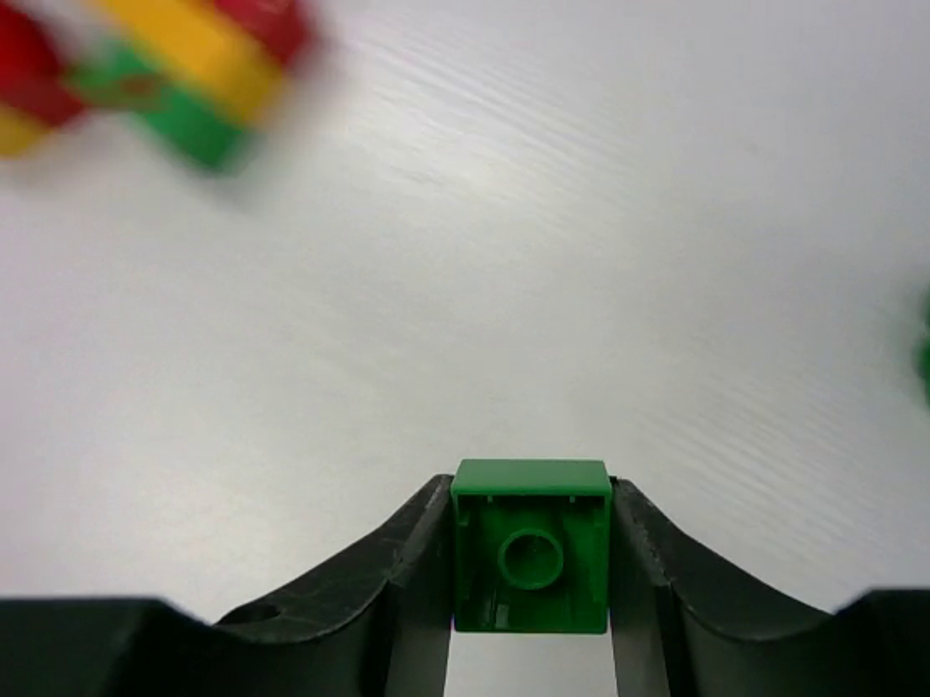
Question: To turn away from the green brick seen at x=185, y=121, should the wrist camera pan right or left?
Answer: right

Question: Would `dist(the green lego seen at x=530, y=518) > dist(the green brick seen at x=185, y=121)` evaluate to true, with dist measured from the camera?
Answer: no

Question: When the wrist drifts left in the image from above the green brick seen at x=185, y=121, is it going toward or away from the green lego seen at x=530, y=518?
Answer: away from

